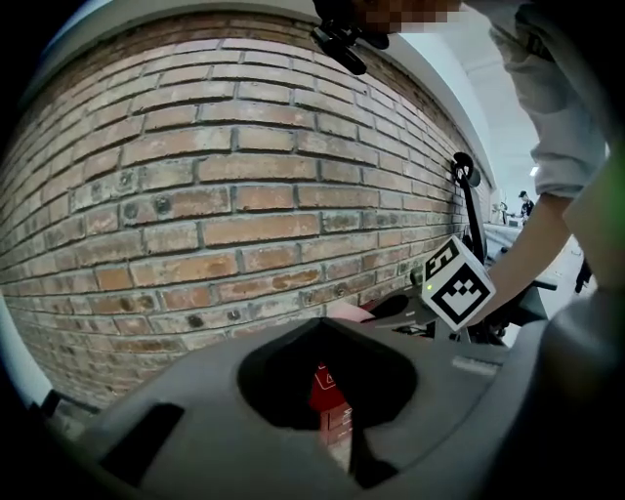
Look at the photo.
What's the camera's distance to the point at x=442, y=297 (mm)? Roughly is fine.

119 mm

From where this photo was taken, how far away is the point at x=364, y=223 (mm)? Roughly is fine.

378 mm

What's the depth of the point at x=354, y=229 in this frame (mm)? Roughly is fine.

366 mm

